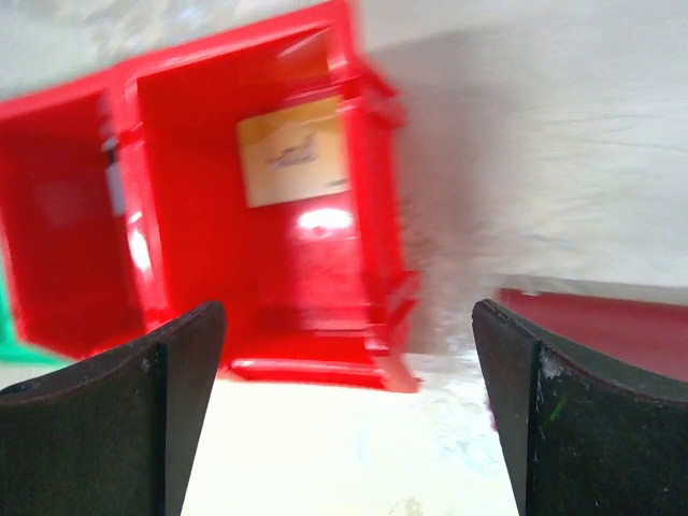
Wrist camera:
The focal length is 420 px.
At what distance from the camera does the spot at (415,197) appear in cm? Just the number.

23.5

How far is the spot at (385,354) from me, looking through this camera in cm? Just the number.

17.8

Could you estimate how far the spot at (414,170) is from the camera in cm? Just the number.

23.3

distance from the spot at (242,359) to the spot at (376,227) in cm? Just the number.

12.0

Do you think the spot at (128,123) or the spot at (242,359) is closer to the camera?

spot at (128,123)

